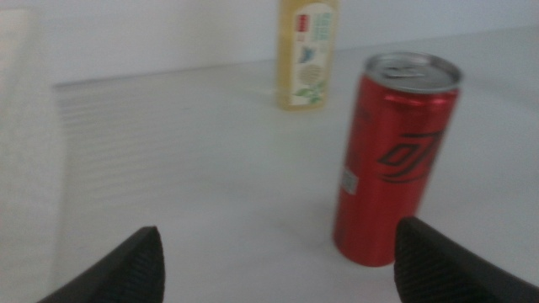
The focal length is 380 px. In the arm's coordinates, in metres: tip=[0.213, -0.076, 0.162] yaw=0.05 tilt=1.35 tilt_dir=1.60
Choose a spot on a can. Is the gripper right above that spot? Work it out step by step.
Can: pixel (395, 157)
Where the gripper would land: below the image
Error right in the image: about 0.071 m
Error up in the image: about 0.101 m
Image right, in the arm's axes = (cos(yaw), sin(yaw)) = (cos(0.05), sin(0.05)) = (0.999, 0.050)
Image up, in the arm's axes = (-sin(yaw), cos(yaw)) = (-0.050, 0.999)
Move = error right * image right + error up * image up = 0.071 * (0.999, 0.050) + 0.101 * (-0.050, 0.999) = (0.066, 0.104) m
Goal = tip + move = (0.213, -0.076) + (0.066, 0.104) = (0.279, 0.028) m
Distance to move = sqrt(0.066^2 + 0.104^2) = 0.123 m
Lined up (within 0.02 m)? 0.123 >= 0.02, so no
